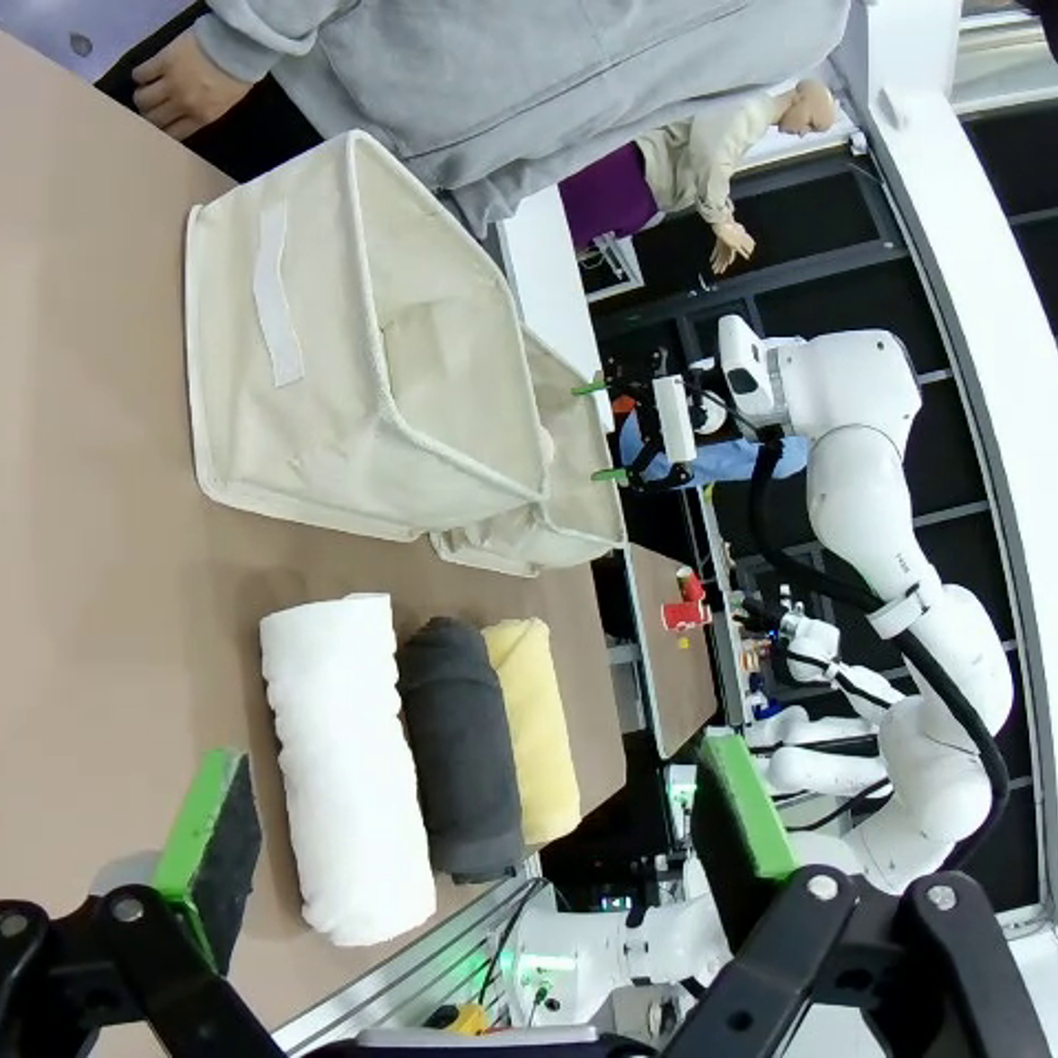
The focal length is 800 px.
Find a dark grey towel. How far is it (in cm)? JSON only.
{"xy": [459, 741], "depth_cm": 58.9}
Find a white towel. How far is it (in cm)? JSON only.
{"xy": [347, 759], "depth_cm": 44.4}
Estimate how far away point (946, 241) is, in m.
3.666
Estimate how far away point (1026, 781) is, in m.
3.452
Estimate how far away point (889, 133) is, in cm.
380.2
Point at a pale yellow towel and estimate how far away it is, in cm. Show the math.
Pixel: (534, 721)
Opposite edges: (514, 620), (557, 836)
Apparent span = √((557 - 514)² + (836 - 620)²) = 220 px
True span ≈ 21.0 cm
Depth = focal length · true span / apparent span = 800 · 21.0 / 220 = 76.4 cm
